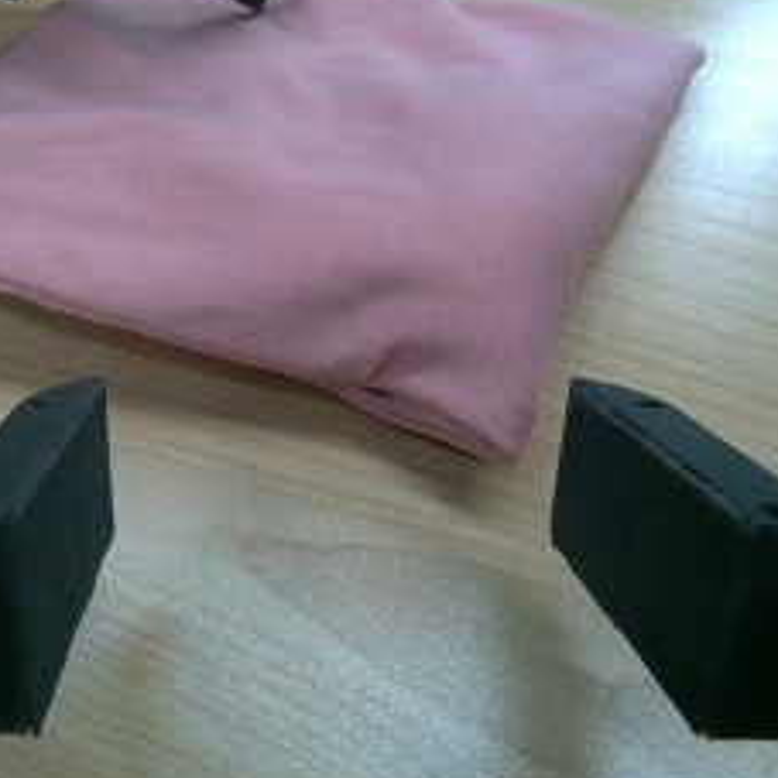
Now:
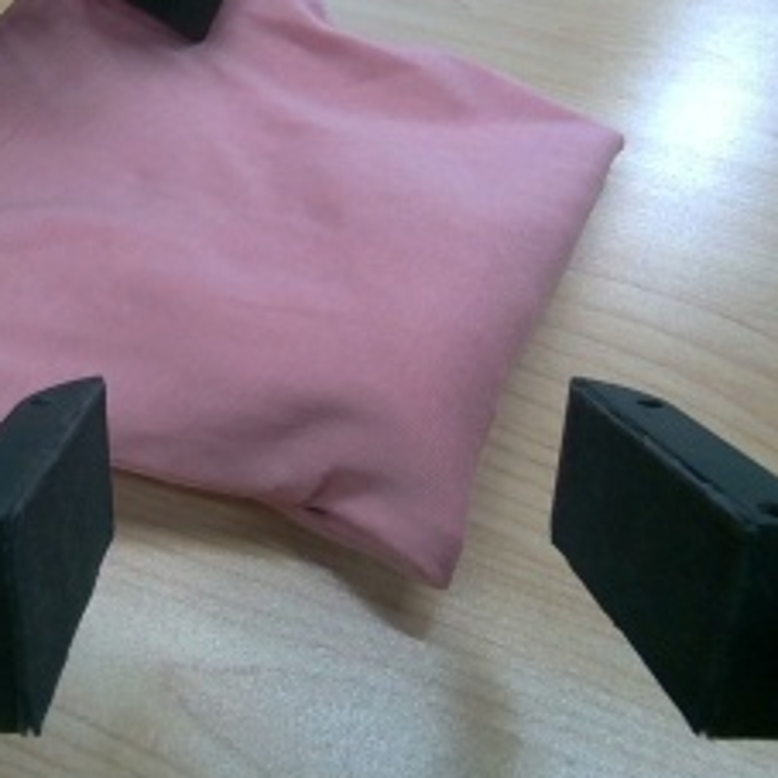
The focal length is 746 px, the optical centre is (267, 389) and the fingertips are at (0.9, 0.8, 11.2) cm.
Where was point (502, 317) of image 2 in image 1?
[576, 199]
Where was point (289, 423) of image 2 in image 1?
[352, 294]
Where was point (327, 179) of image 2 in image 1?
[393, 85]
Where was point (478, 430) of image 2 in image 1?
[557, 308]
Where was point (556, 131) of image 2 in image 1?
[633, 45]
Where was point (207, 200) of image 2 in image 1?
[272, 110]
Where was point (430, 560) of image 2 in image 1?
[499, 430]
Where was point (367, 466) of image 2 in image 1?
[434, 336]
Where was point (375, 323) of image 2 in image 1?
[443, 200]
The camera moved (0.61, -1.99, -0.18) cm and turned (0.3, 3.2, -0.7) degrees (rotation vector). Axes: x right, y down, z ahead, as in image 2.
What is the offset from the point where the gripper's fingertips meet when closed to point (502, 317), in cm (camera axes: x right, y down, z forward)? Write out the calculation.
In image 1: (576, 199)
Lens distortion: small
With the camera's turn undone = (576, 199) rotated by (-0.3, -3.2, 0.7) degrees = (530, 211)
Parallax in y = 211 - 317 = -106 px
Pixels from centre = 211 - 389 = -178 px
Depth = (focal length * move down - pixels from centre * move ahead) / parallax = (746 * (-1.99) - (-178) * (-0.18)) / (-106) = (-1484.54 - 32.04) / (-106) = -1516.58 / (-106) = 14.3 cm
Right of the camera = (x - centre x) * depth / focal length = (502 - 267) * 14.3 / 746 = 4.5 cm
Down from the camera = (y - centre y) * depth / focal length = (317 - 389) * 14.3 / 746 = -1.4 cm
Offset = (right, down, depth) - fingertips = (4.5, -1.4, 14.3) - (0.9, 0.8, 11.2) = (3.6, -2.2, 3.1) cm
Between the fingers? no
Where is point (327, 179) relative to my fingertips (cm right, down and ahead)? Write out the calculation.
In image 1: (393, 85)
Lens distortion: small
With the camera's turn undone = (393, 85) rotated by (-0.3, -3.2, 0.7) degrees = (354, 93)
Parallax in y = 93 - 179 = -86 px
Pixels from centre = 93 - 389 = -296 px
Depth = (focal length * move down - pixels from centre * move ahead) / parallax = (746 * (-1.99) - (-296) * (-0.18)) / (-86) = (-1484.54 - 53.28) / (-86) = -1537.82 / (-86) = 17.9 cm
Right of the camera = (x - centre x) * depth / focal length = (327 - 267) * 17.9 / 746 = 1.4 cm
Down from the camera = (y - centre y) * depth / focal length = (179 - 389) * 17.9 / 746 = -5.0 cm
Offset = (right, down, depth) - fingertips = (1.4, -5.0, 17.9) - (0.9, 0.8, 11.2) = (0.5, -5.8, 6.7) cm
Between the fingers? no
